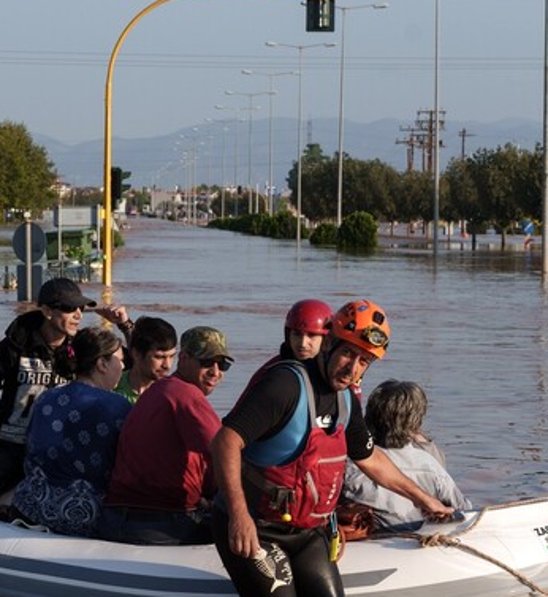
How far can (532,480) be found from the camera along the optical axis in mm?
13733

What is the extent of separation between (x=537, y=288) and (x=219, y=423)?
38021 mm

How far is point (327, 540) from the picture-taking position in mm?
7662

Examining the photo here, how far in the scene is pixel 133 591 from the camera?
8223 millimetres

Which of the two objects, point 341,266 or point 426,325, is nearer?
point 426,325

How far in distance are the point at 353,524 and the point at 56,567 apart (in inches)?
53.2

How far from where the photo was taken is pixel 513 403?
63.6 ft

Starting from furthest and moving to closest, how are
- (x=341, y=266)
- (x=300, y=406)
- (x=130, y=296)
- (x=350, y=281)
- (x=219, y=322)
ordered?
(x=341, y=266) → (x=350, y=281) → (x=130, y=296) → (x=219, y=322) → (x=300, y=406)

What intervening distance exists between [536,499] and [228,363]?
1.87 m

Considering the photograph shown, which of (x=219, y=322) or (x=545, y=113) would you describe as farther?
(x=545, y=113)

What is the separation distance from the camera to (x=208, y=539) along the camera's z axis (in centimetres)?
832

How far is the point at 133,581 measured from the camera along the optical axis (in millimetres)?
8206

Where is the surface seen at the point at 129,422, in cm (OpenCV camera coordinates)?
(-61, 52, 816)

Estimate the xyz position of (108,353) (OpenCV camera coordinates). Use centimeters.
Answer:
(-71, 24, 829)

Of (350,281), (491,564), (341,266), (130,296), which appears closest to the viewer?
(491,564)

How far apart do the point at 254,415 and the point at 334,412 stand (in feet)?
1.29

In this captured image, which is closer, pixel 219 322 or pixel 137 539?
pixel 137 539

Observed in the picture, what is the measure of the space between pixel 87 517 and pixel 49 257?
33681mm

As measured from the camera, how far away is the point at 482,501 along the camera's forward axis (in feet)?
41.6

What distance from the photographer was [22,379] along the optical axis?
9.20 m

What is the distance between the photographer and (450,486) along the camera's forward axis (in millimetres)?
8903

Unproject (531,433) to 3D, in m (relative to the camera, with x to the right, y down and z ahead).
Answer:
(2.22, 1.16, 16.76)

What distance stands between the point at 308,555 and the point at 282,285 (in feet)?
125
